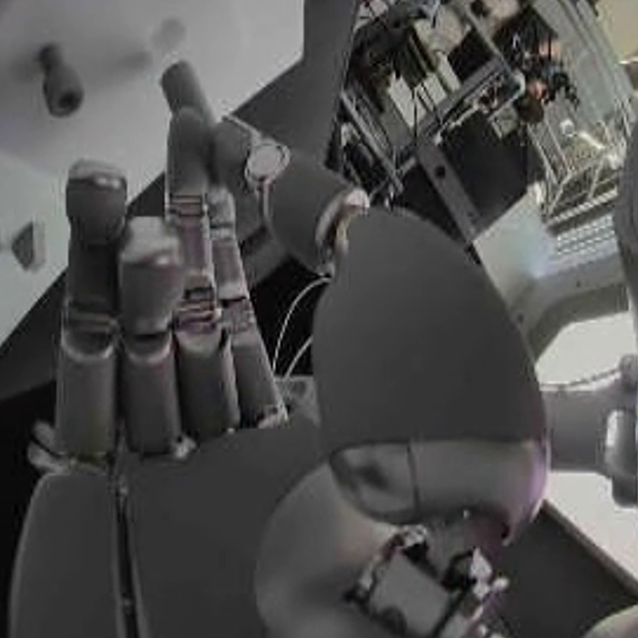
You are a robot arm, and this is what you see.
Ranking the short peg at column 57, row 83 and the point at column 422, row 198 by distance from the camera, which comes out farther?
the point at column 422, row 198
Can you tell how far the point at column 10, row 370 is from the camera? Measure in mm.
about 266 millimetres
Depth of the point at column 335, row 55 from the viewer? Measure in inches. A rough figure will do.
about 9 inches
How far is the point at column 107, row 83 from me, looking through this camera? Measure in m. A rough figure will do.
about 0.10 metres
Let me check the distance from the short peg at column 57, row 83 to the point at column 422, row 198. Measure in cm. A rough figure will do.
about 120 centimetres
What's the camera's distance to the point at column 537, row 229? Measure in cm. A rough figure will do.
about 327 centimetres
